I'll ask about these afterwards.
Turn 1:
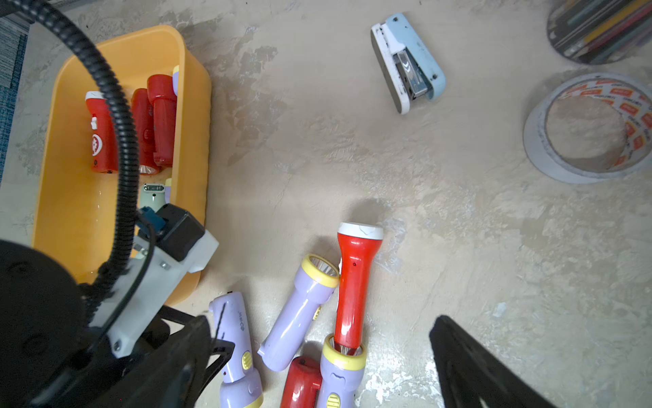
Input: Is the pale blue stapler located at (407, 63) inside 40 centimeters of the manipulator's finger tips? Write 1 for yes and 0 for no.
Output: 1
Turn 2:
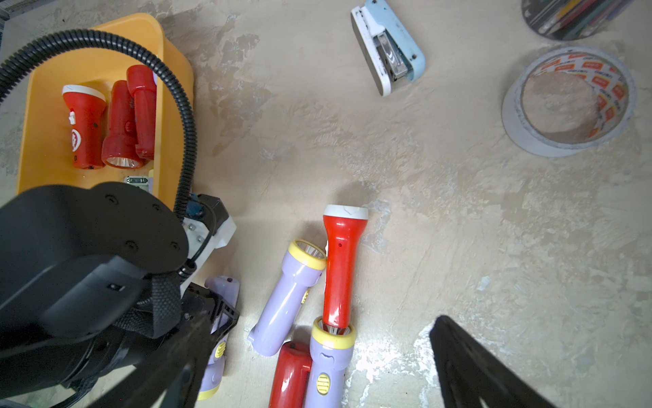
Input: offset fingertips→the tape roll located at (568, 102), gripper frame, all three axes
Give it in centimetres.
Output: 24.6 centimeters to the right, 6.9 centimeters up, 18.7 centimeters forward
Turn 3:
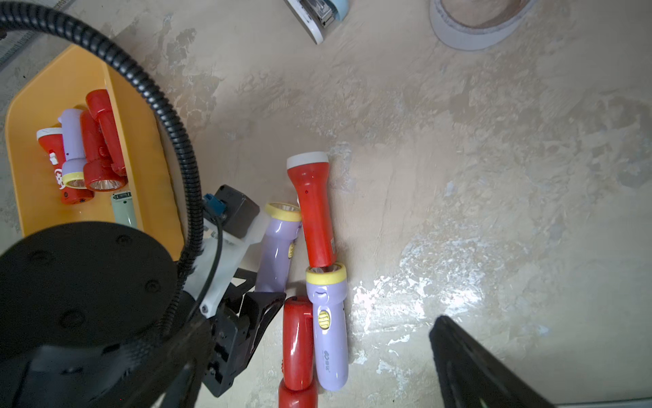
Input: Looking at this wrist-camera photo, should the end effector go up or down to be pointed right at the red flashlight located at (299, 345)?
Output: Down
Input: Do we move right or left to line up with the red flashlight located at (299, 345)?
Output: Left
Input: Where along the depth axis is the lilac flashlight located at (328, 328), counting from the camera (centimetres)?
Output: Approx. 24.3 centimeters
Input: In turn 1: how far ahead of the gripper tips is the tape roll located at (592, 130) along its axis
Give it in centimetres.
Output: Approx. 16.9 centimeters
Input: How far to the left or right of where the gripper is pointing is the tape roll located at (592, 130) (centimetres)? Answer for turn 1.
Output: 26.4 centimeters to the right
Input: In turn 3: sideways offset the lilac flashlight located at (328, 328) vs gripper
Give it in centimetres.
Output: 0.6 centimeters to the right
